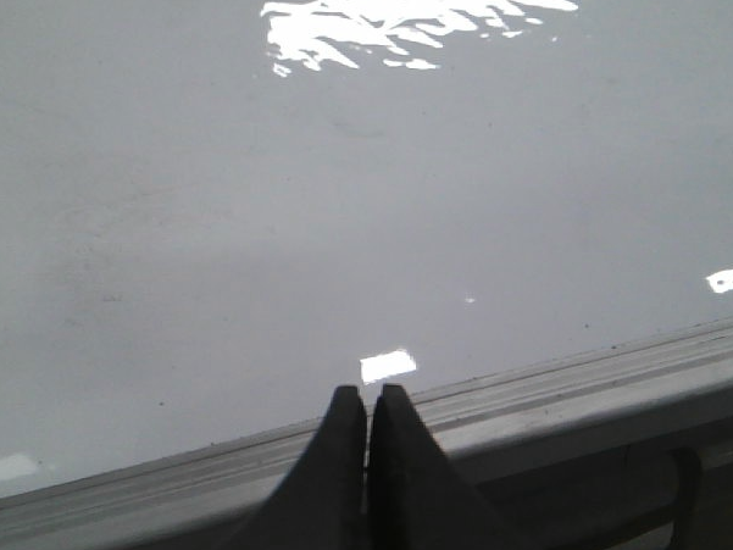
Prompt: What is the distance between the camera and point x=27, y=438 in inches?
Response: 7.1 inches

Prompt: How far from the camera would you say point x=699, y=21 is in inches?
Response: 9.8 inches

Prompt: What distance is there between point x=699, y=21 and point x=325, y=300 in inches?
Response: 7.6 inches

